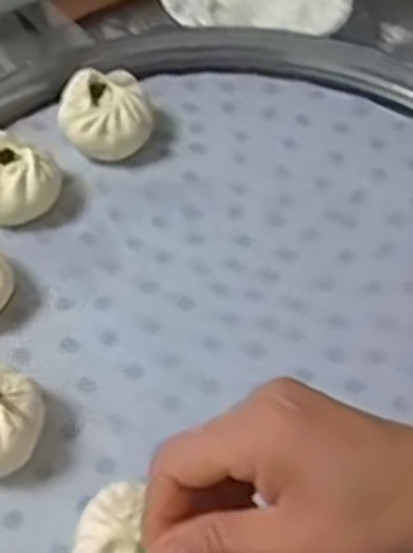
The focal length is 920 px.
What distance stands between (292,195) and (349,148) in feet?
0.20

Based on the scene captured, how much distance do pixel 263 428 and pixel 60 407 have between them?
24.4 centimetres

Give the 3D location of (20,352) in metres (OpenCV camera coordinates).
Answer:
(-0.114, 0.047, 0.562)

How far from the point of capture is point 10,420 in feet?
1.58

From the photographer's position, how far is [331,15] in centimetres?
96.5

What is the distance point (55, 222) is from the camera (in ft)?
2.09

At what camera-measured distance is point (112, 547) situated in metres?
0.44

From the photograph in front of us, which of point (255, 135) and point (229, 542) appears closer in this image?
point (229, 542)

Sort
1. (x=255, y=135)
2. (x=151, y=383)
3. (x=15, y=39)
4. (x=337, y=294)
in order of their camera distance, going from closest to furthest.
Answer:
(x=151, y=383) < (x=337, y=294) < (x=255, y=135) < (x=15, y=39)

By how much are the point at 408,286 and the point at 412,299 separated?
1.1cm

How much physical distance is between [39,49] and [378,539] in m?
0.74

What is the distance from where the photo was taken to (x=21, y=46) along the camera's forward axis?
941 mm

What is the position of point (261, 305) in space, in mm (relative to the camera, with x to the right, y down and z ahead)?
(36, 19, 597)

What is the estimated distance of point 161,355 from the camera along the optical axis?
0.57m

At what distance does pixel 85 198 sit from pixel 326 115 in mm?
200

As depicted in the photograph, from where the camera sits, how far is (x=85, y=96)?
649 millimetres

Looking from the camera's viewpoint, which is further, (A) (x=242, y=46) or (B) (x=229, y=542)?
(A) (x=242, y=46)

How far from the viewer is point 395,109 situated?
0.72m

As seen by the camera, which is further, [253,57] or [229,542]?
[253,57]

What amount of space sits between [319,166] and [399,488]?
39.4 centimetres

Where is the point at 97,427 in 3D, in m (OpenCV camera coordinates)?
(-0.063, 0.088, 0.529)

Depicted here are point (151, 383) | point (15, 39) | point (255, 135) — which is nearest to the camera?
point (151, 383)

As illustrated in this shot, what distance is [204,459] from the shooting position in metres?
0.33
